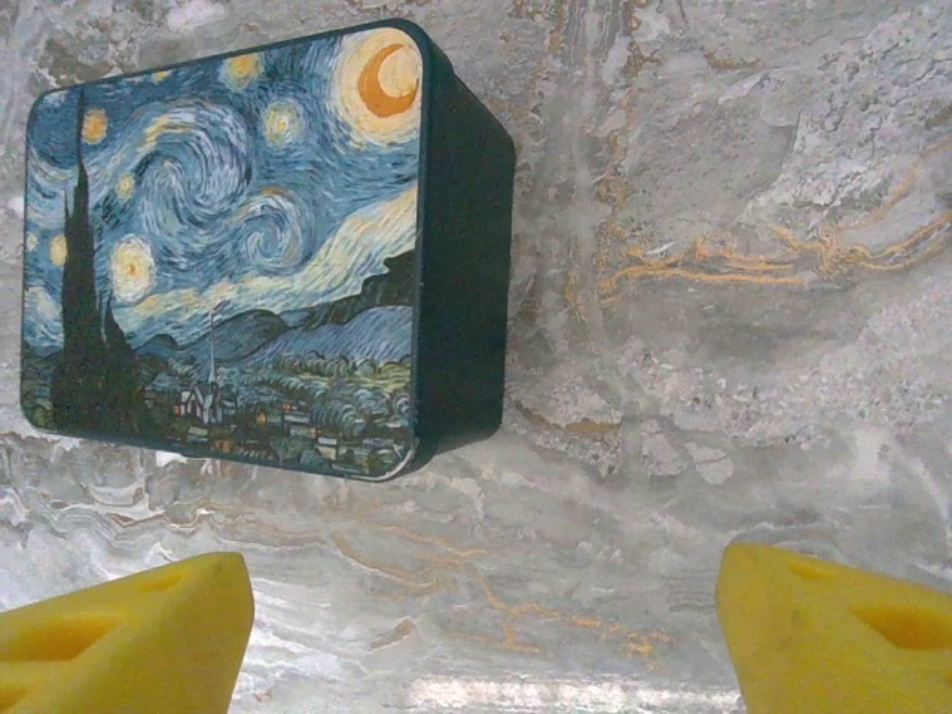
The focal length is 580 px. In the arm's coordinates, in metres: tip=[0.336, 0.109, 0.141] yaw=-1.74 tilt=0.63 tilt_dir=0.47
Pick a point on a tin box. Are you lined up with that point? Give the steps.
Tin box: at (223, 246)
Going straight down, the gripper lands at: (622, 471)
Error right in the image ~ -0.108 m
Error up in the image ~ 0.077 m
Image right, in the arm's axes = (cos(yaw), sin(yaw)) = (cos(-1.74), sin(-1.74)) = (-0.168, -0.986)
Image up, in the arm's axes = (-sin(yaw), cos(yaw)) = (0.986, -0.168)
Move = error right * image right + error up * image up = -0.108 * (-0.168, -0.986) + 0.077 * (0.986, -0.168) = (0.094, 0.094) m
Goal = tip + move = (0.336, 0.109) + (0.094, 0.094) = (0.430, 0.203) m
Length of the move = sqrt(0.094**2 + 0.094**2) = 0.133 m
Lined up (within 0.02 m)? 0.133 >= 0.02, so no
